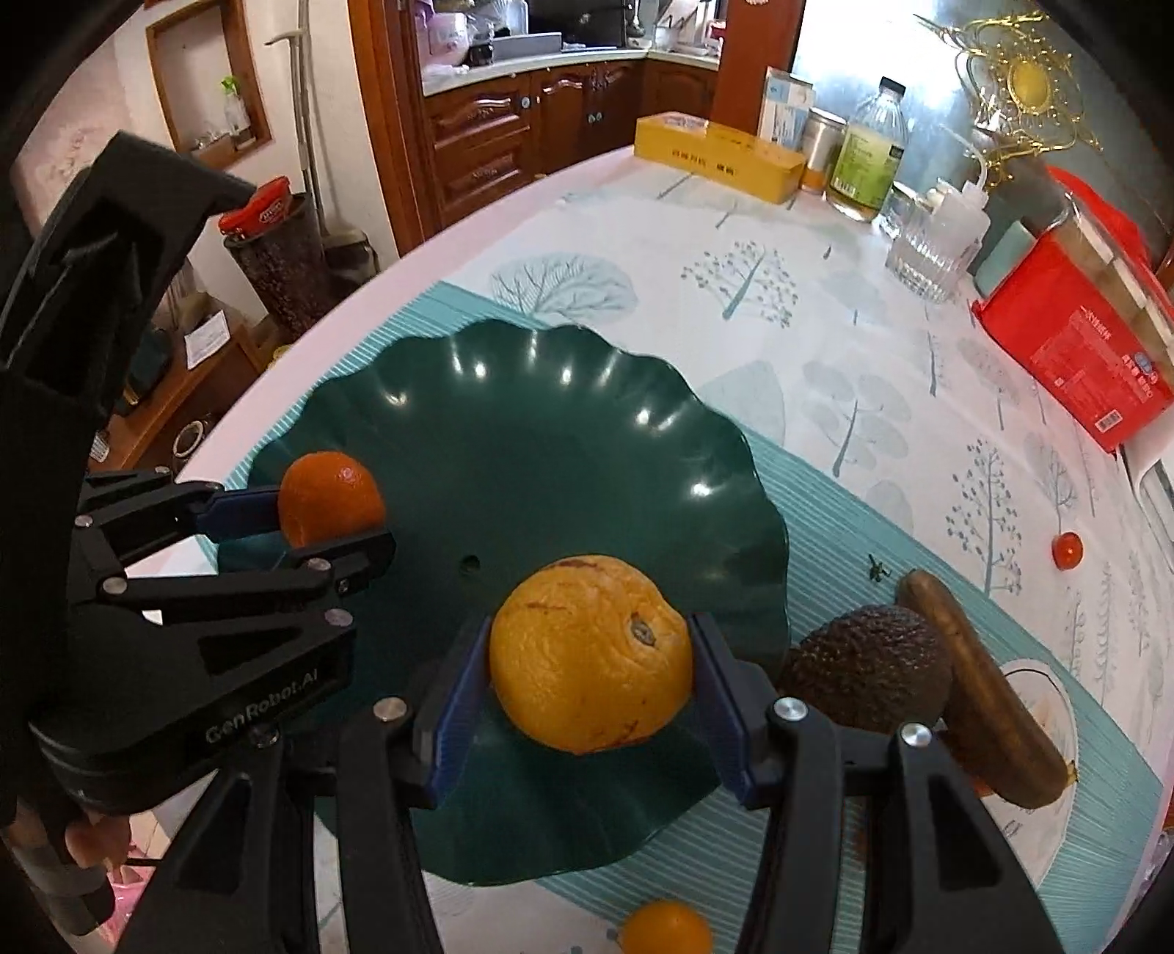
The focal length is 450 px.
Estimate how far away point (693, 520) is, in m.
0.183
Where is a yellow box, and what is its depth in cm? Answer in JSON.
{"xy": [739, 160], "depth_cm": 34.6}
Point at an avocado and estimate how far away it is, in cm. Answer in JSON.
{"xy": [874, 671], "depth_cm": 11.7}
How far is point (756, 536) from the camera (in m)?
0.169
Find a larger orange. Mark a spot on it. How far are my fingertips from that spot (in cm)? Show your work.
Where the fingertips would meet: pixel (592, 628), depth ≈ 12.9 cm
Larger orange: pixel (588, 650), depth ≈ 9.4 cm
Forward = object depth - fingertip depth = 9.4 - 12.9 = -3.5 cm
Right of the fingertips ≈ -0.1 cm
Down from the fingertips ≈ -0.5 cm
Total distance = sqrt(forward^2 + right^2 + down^2) = sqrt((-3.5)^2 + (-0.1)^2 + (-0.5)^2) = 3.5 cm
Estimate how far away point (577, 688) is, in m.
0.092
